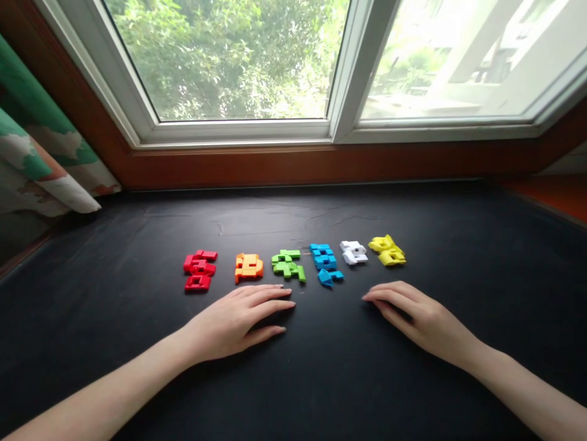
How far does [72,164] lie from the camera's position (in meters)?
0.382

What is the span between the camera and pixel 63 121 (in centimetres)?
32.4

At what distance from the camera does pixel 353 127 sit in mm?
492

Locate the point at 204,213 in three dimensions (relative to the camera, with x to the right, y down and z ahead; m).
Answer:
(-0.225, -0.025, 0.456)

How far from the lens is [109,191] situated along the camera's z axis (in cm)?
46.9

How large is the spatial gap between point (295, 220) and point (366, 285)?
0.222 metres

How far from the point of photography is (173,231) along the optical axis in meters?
0.397

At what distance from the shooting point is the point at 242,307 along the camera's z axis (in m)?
0.241

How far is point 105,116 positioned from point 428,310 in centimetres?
73.0

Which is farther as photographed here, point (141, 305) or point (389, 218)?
point (389, 218)

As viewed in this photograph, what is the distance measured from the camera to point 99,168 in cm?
42.0

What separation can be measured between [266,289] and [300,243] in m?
0.149

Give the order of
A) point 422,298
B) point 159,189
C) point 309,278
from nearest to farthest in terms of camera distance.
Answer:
point 422,298 → point 309,278 → point 159,189

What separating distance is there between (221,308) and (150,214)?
0.375 metres

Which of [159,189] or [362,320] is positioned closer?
[362,320]

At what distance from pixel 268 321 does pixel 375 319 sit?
0.155m

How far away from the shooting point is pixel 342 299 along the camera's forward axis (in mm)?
311

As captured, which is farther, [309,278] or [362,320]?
[309,278]

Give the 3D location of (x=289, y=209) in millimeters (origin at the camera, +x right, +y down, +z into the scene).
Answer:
(-13, -39, 491)

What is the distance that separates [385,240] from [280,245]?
21.3 centimetres

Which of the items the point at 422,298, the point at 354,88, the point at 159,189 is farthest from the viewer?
the point at 159,189

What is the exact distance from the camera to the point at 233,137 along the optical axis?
1.690 ft

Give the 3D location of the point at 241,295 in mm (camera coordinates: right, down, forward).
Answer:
(-75, 141, 266)
